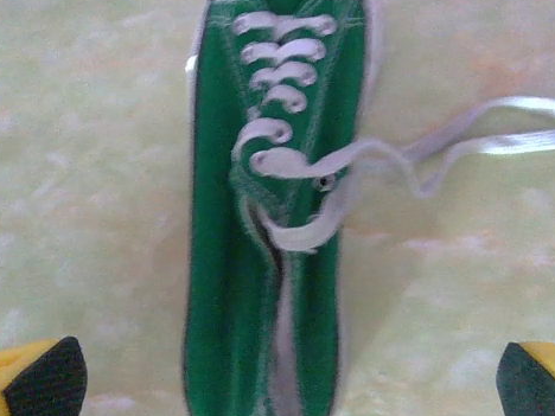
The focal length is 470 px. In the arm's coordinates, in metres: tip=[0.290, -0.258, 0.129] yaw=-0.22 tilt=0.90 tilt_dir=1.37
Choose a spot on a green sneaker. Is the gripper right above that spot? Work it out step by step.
Green sneaker: at (285, 61)
Spot straight below the gripper: (297, 352)
Error right in the image ≈ -0.006 m
Error up in the image ≈ 0.120 m
Image right, in the arm's axes = (cos(yaw), sin(yaw)) = (cos(-0.22), sin(-0.22)) = (0.976, -0.218)
Image up, in the arm's axes = (-sin(yaw), cos(yaw)) = (0.218, 0.976)
Move = error right × image right + error up × image up = -0.006 × (0.976, -0.218) + 0.120 × (0.218, 0.976) = (0.020, 0.118) m
New position = tip + move = (0.290, -0.258) + (0.020, 0.118) = (0.310, -0.140) m
Distance to move = √(0.020² + 0.118²) = 0.120 m
Lined up (within 0.02 m)? 0.120 ≥ 0.02, so no
